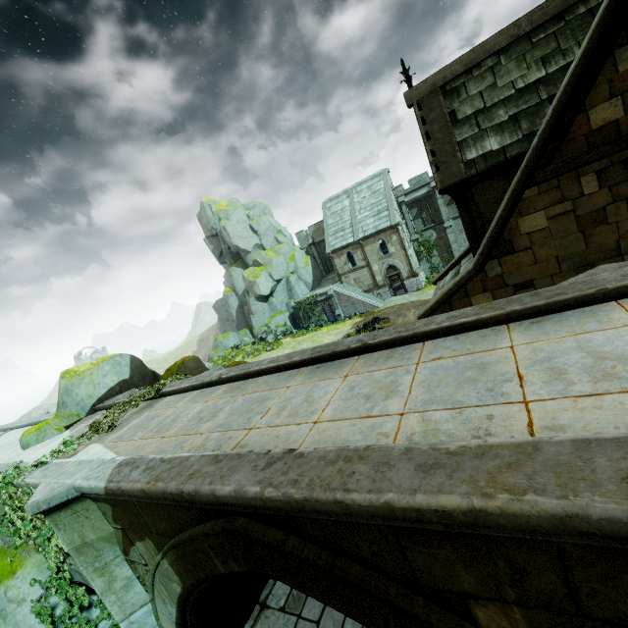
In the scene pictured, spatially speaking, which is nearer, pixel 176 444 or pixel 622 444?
pixel 622 444

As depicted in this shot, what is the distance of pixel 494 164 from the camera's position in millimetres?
8227

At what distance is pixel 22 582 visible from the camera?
7.66 m

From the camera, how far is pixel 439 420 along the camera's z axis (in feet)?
11.3

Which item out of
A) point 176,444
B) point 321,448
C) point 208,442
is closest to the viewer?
point 321,448

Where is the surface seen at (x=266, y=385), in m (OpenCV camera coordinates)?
(-1.05, 1.57, 6.95)

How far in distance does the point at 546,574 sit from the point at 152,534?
17.9 ft

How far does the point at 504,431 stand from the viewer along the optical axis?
2.93m

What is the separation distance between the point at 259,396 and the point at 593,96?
9.55 meters

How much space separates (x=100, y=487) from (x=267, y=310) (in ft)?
116

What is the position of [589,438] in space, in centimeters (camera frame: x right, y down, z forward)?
(197, 89, 225)

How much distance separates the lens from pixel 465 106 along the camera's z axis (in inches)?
347

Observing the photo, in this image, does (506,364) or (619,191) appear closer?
(506,364)

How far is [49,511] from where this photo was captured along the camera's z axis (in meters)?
5.73

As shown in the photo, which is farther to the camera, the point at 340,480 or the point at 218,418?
the point at 218,418

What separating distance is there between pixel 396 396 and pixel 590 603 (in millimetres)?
2407

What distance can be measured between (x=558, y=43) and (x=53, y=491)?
14.7m

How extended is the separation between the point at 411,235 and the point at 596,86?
3063 centimetres

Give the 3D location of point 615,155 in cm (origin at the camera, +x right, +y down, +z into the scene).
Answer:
(663, -348, 689)

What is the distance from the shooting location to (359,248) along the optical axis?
35.3 metres

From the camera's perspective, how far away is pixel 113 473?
5223mm

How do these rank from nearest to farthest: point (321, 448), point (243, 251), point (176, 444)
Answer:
1. point (321, 448)
2. point (176, 444)
3. point (243, 251)

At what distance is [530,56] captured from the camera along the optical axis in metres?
8.05
